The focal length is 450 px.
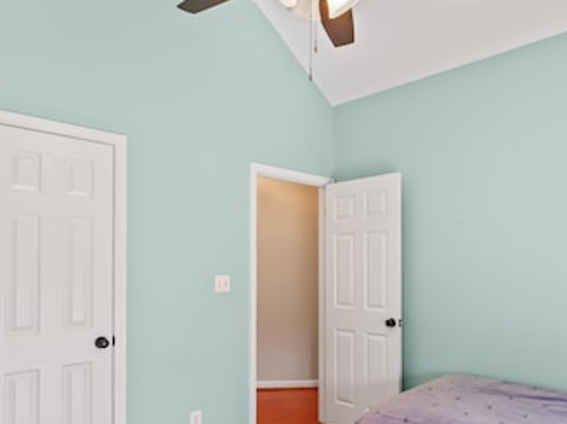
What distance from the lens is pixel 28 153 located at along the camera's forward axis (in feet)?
7.87

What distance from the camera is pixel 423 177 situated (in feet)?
10.7

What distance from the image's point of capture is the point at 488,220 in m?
2.85

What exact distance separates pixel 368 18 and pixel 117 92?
1.65 metres

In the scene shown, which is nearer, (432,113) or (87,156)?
(87,156)

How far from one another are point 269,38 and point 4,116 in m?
1.87

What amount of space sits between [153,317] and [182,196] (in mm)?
756

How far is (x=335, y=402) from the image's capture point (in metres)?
3.44

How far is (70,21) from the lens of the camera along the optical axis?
2.60 metres

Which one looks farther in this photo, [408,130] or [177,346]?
[408,130]

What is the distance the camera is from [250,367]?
3099 millimetres

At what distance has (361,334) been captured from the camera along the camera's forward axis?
10.9ft

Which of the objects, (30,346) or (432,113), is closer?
(30,346)

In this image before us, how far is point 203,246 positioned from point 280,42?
1689 millimetres

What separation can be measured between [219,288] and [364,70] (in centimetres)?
195

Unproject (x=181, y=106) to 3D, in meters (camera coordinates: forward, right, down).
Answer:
(2.96, -0.60, -0.63)

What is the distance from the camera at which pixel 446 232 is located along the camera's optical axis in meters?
3.07

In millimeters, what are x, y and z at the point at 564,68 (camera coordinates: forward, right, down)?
(2589, 1705, -862)

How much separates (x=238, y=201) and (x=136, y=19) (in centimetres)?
119

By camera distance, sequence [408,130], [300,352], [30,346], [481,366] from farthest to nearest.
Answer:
[300,352], [408,130], [481,366], [30,346]

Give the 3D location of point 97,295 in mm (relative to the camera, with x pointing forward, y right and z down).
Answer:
(2531, -967, 462)

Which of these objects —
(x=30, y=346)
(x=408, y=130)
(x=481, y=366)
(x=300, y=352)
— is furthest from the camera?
(x=300, y=352)

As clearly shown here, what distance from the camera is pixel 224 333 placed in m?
3.00
